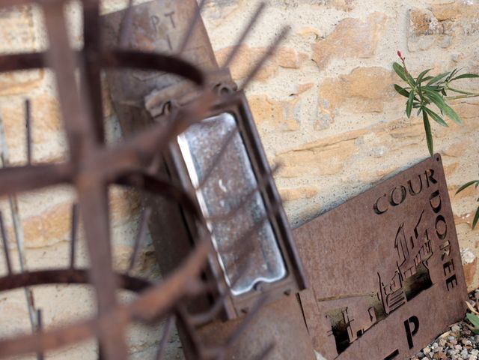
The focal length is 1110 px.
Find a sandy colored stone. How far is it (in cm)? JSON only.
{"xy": [255, 56], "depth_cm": 249.6}
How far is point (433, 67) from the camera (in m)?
2.817
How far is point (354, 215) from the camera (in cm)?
266.7
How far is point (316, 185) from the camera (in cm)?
266.8
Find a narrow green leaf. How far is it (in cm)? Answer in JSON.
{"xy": [428, 133], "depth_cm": 270.7}
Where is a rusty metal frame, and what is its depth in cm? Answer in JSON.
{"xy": [267, 195], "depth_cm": 214.6}
